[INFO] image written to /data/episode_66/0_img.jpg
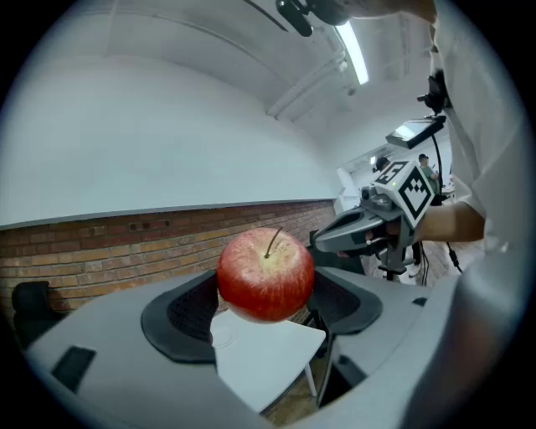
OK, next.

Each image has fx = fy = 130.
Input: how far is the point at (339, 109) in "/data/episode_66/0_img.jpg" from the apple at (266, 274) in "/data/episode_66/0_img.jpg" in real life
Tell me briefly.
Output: The distance is about 394.8 centimetres.
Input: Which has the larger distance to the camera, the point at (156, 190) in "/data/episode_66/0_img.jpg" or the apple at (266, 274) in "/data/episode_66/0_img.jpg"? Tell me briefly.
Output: The point at (156, 190) in "/data/episode_66/0_img.jpg" is further away.
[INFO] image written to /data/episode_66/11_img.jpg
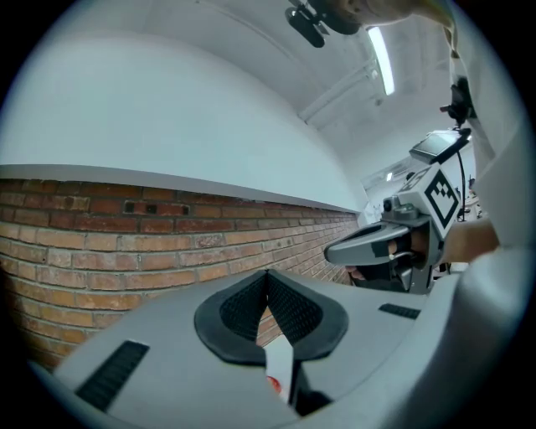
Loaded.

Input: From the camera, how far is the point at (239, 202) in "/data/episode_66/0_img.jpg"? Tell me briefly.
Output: Roughly 84.5 centimetres from the viewpoint.
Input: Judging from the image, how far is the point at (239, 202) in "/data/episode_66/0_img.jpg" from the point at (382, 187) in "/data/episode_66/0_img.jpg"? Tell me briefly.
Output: 78.8 centimetres or so.
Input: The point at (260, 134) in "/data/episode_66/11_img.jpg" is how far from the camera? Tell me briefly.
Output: Roughly 64.2 centimetres from the viewpoint.
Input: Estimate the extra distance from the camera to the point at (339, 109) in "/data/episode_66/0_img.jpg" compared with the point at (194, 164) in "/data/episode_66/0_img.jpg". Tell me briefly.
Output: 170.6 centimetres more distance.
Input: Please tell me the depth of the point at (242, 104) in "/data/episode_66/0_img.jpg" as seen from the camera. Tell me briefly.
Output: Looks like 125.9 centimetres.
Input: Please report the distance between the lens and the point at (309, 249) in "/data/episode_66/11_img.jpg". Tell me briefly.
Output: The point at (309, 249) in "/data/episode_66/11_img.jpg" sits about 85.4 centimetres away.
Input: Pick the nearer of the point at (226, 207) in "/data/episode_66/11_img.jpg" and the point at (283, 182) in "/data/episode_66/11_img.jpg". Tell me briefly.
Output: The point at (226, 207) in "/data/episode_66/11_img.jpg" is the nearer one.
